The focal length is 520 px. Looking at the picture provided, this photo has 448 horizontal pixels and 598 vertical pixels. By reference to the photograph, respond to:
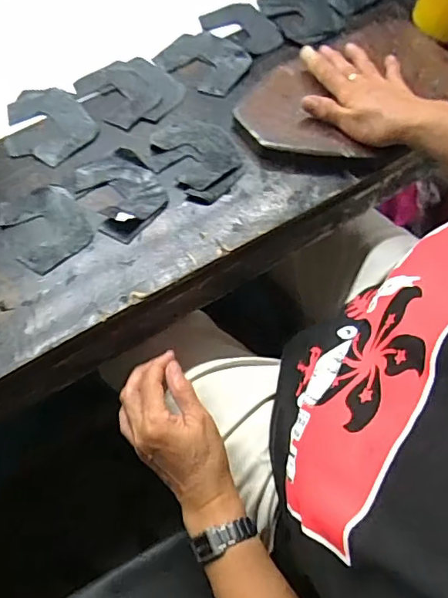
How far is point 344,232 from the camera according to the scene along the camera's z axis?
0.646 meters

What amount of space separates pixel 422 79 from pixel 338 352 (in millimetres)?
399

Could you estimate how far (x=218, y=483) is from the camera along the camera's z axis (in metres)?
0.438

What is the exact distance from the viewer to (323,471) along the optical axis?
28.5 centimetres

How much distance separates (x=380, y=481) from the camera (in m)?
0.254

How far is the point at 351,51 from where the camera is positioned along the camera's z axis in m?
0.611

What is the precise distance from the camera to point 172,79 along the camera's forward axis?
628 millimetres

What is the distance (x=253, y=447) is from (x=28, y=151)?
39.5 centimetres

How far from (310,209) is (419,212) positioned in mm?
597

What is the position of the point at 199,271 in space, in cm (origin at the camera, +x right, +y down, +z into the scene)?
(-2.5, -2.7, 50.8)

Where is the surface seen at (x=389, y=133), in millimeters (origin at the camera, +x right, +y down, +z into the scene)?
(162, -164, 532)

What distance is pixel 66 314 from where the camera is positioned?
472 mm

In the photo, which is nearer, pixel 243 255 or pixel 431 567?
pixel 431 567

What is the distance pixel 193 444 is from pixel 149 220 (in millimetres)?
226

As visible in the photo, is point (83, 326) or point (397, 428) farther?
point (83, 326)

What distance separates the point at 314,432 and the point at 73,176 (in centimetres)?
37.8

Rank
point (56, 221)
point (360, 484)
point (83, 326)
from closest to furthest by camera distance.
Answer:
point (360, 484), point (83, 326), point (56, 221)

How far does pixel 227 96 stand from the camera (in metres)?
0.619

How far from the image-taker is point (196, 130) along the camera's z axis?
1.917ft

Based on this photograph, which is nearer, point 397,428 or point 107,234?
point 397,428

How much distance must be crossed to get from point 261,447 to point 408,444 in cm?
27.7

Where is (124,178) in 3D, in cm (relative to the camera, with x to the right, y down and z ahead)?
(-10.7, -12.7, 54.7)

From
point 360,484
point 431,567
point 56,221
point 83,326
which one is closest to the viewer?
point 431,567
